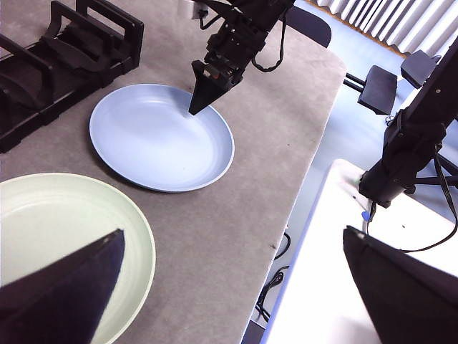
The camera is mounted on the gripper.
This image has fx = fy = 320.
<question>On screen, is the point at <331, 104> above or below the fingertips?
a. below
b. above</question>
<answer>b.</answer>
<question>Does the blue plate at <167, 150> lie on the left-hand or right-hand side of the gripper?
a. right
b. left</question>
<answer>b.</answer>
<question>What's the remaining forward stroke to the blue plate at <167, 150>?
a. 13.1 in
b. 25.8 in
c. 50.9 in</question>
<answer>a.</answer>
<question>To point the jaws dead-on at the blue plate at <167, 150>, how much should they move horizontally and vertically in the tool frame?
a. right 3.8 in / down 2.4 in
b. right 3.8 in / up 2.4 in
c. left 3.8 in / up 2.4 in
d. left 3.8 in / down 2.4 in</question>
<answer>d.</answer>
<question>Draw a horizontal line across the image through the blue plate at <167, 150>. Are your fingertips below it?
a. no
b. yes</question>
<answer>b.</answer>
